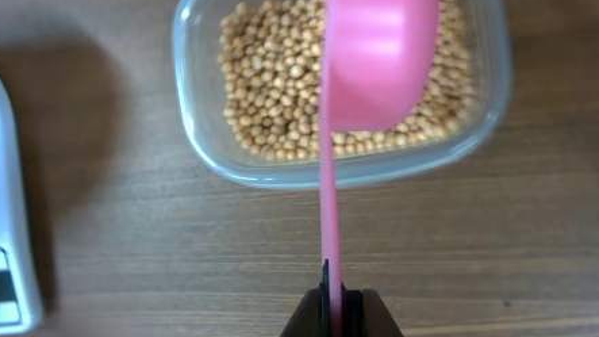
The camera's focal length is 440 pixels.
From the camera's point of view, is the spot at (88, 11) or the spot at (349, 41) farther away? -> The spot at (88, 11).
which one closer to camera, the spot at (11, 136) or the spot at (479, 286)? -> The spot at (479, 286).
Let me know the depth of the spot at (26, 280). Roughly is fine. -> 13 in.
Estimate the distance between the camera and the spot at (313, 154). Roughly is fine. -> 9 in.
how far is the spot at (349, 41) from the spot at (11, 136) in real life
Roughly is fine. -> 12 in.
